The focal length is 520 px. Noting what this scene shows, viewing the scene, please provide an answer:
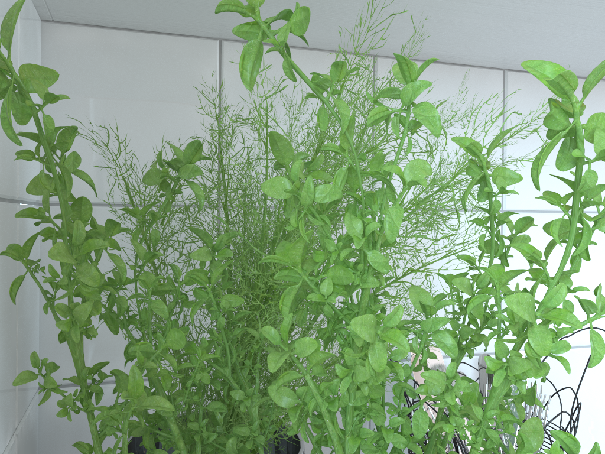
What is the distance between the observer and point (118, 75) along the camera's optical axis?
0.55 meters

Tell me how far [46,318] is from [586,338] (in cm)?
69

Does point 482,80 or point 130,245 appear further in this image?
point 482,80

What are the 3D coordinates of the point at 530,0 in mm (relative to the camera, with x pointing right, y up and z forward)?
(218, 198, 469)

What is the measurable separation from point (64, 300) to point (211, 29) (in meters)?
0.32

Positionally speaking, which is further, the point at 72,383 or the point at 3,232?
the point at 72,383

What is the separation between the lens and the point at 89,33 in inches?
21.3

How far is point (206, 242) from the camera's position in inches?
9.8

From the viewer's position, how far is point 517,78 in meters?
0.69

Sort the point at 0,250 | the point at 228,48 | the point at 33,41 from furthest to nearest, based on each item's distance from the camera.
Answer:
the point at 228,48
the point at 33,41
the point at 0,250

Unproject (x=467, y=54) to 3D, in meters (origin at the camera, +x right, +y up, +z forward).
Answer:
(0.22, 0.20, 0.63)

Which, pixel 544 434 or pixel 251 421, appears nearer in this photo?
pixel 251 421

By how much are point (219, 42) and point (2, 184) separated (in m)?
0.30

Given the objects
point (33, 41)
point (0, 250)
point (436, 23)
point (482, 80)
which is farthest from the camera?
point (482, 80)

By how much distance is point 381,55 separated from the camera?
0.63 metres

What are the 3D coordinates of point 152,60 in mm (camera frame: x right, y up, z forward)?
(-144, 172, 558)

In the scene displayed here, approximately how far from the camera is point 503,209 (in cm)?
69

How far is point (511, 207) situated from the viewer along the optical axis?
689 mm

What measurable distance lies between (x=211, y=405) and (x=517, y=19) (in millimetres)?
484

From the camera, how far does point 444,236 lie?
0.35 m

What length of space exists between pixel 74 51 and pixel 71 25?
3 cm

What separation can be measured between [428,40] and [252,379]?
0.41 metres

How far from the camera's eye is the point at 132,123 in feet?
1.81
